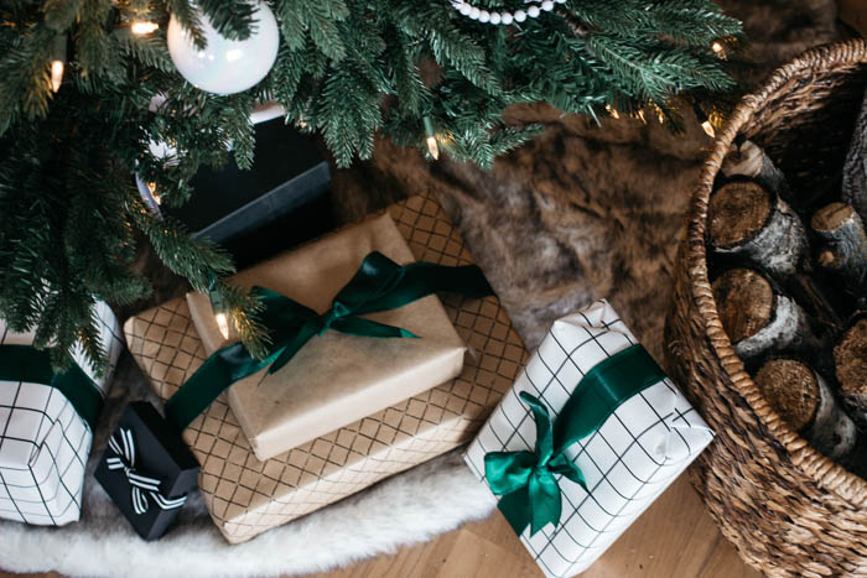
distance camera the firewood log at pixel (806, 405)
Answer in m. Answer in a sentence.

The picture puts the firewood log at pixel (806, 405) at a depth of 0.930 metres.

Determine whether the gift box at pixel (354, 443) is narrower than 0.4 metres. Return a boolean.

true

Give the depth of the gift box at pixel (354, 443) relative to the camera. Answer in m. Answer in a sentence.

Along the camera's viewing axis, the gift box at pixel (354, 443) is 1.072 metres out.

